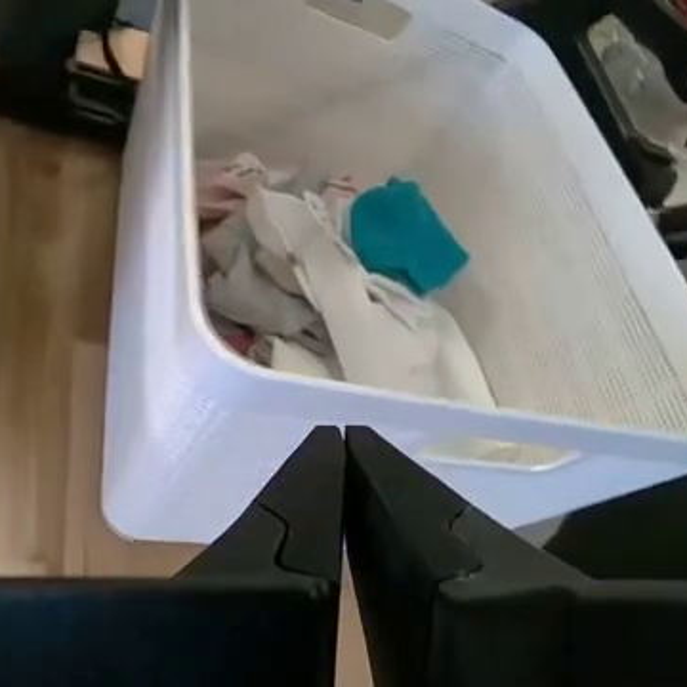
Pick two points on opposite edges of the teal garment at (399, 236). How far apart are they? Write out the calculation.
Actual size ≈ 8.5 cm
Endpoints: (367, 191), (436, 288)
Apparent size = √((436 − 367)² + (288 − 191)²) = 119 px
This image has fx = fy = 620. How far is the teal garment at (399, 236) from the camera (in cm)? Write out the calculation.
Distance = focal length × actual size / apparent size = 620 × 8.5 / 119 = 44.3 cm
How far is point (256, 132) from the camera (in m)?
0.507
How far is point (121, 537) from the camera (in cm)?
35.5
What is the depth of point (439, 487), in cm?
7.9
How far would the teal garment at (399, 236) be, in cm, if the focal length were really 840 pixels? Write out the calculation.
Distance = focal length × actual size / apparent size = 840 × 8.5 / 119 = 60.0 cm
